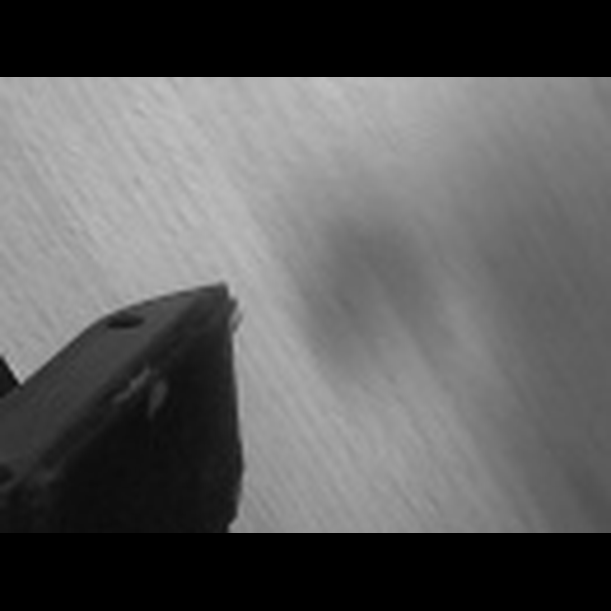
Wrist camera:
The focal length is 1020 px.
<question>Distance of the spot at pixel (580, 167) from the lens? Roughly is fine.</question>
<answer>around 112 millimetres</answer>
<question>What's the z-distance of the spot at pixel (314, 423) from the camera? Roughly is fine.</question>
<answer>around 132 millimetres</answer>
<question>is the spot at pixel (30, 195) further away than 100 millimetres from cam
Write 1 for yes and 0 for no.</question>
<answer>1</answer>
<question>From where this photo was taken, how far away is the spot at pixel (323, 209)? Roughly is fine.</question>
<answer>around 123 millimetres</answer>
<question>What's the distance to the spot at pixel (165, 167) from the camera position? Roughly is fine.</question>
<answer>around 128 millimetres</answer>
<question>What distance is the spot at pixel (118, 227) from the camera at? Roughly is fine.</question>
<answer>around 132 millimetres</answer>
